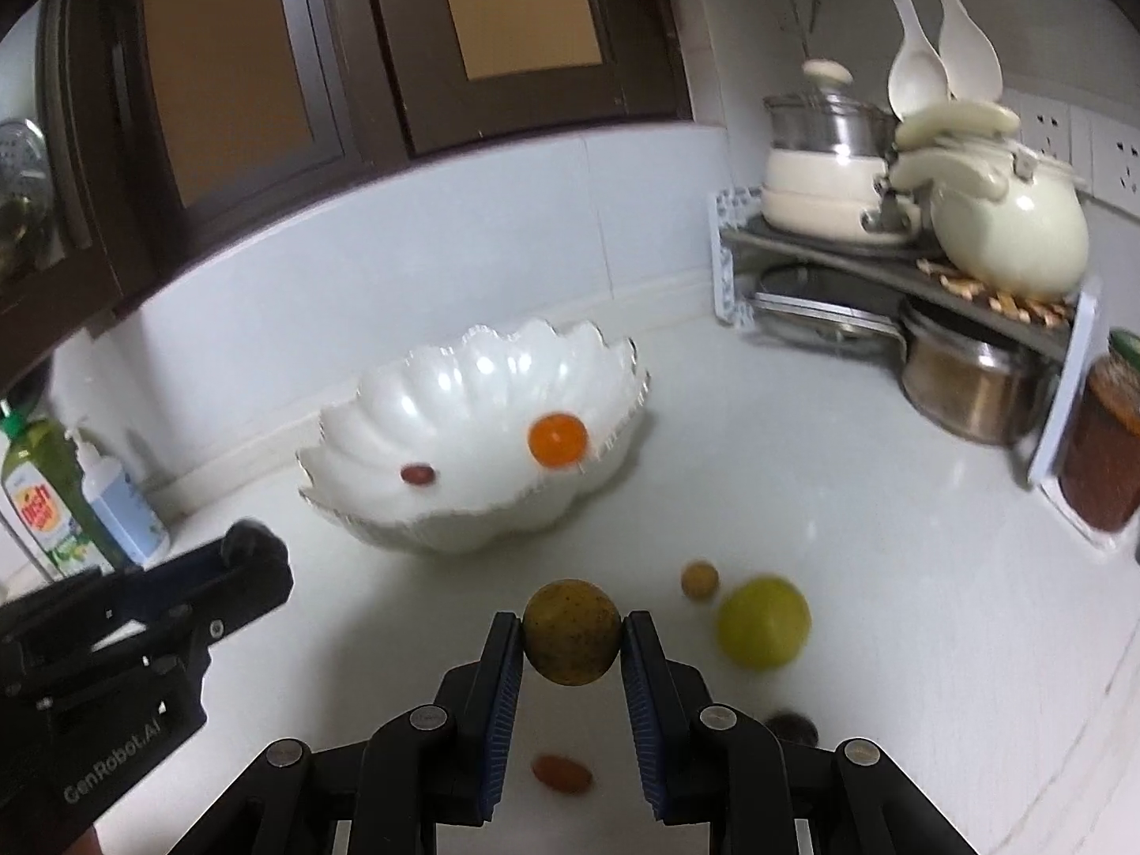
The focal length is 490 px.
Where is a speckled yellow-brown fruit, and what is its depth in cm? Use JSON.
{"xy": [572, 640], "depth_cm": 11.1}
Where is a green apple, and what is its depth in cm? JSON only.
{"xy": [763, 622], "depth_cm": 20.7}
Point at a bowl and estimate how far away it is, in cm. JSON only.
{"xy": [438, 409], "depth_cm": 46.2}
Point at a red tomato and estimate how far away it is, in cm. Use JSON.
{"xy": [562, 773], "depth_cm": 19.6}
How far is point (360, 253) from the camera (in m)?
0.410
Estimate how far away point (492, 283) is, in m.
0.481
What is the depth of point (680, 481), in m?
0.352
